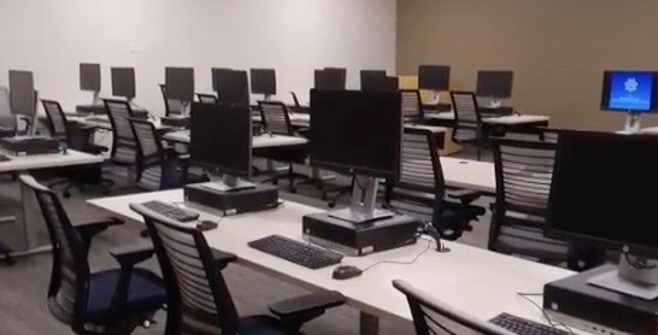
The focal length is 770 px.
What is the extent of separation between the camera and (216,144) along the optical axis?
3.65 meters

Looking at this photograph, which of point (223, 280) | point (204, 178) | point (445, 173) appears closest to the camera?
point (223, 280)

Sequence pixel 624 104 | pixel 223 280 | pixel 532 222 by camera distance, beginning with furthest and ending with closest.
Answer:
pixel 624 104, pixel 532 222, pixel 223 280

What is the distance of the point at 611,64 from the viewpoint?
10.2 m

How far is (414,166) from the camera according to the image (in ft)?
14.6

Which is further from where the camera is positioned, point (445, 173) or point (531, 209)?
point (445, 173)

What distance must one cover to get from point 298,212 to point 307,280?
41.7 inches

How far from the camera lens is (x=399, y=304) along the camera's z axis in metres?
2.27

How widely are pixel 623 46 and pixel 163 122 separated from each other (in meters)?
5.99

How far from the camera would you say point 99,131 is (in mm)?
8583

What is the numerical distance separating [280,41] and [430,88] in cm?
231

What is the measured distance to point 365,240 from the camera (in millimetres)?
2804

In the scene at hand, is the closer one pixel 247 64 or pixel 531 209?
pixel 531 209

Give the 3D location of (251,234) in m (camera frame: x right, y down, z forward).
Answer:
(-0.31, 0.27, 3.16)

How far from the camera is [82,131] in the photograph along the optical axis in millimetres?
8003

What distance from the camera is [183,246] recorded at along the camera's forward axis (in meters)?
2.33

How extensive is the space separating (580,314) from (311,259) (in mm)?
1033

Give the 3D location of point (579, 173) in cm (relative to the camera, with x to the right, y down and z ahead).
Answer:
(71, 2, 218)

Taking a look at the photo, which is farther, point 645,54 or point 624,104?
point 645,54

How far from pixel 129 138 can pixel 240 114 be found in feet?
11.9

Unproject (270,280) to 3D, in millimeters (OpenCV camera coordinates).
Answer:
(-367, 708, 4865)

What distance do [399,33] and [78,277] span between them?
421 inches

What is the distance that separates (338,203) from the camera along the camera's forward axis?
712cm
